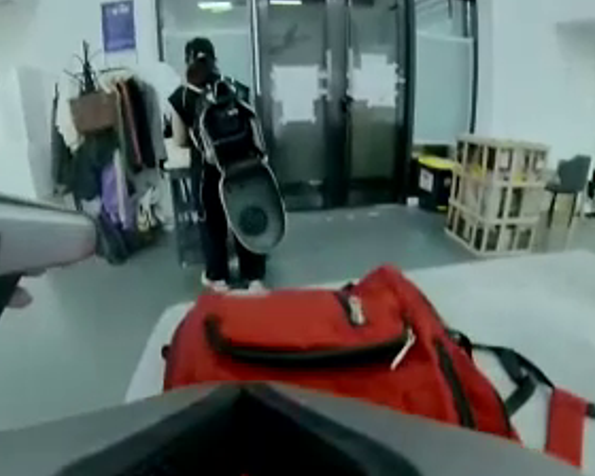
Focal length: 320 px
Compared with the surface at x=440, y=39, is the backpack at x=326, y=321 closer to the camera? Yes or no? Yes.
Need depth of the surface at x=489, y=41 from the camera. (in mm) 2928 mm.
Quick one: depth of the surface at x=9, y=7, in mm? 1717 mm.
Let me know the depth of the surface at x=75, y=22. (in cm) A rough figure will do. 196 cm.
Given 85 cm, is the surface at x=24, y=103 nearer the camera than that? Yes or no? No.
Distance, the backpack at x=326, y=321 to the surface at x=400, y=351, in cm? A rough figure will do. 8 cm.
